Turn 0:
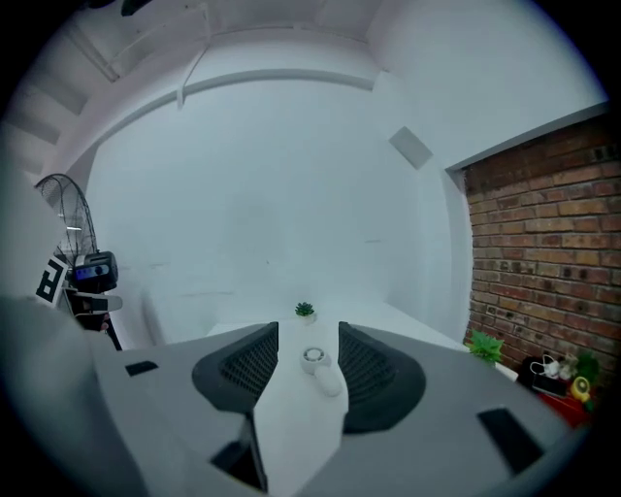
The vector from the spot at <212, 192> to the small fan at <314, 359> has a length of 69 centimeters.
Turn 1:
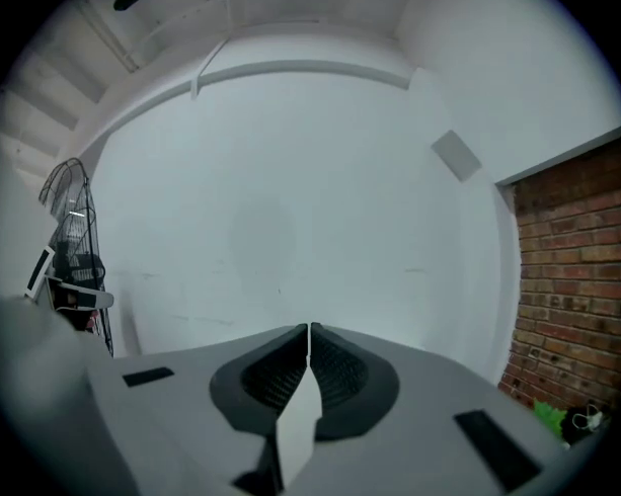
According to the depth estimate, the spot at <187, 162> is 47 centimeters from the camera.
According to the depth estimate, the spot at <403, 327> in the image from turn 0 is 42 centimeters from the camera.
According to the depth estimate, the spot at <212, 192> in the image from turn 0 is 52 centimeters from the camera.
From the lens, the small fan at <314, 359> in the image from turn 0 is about 30 centimeters away.
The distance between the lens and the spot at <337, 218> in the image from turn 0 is 60 centimeters.
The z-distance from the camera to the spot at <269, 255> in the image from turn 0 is 56 centimeters.
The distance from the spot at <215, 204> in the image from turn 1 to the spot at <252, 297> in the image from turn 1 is 33 centimeters.
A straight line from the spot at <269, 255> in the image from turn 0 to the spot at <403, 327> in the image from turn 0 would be 56 centimeters long.
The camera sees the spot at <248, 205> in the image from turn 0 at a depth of 55 centimeters.
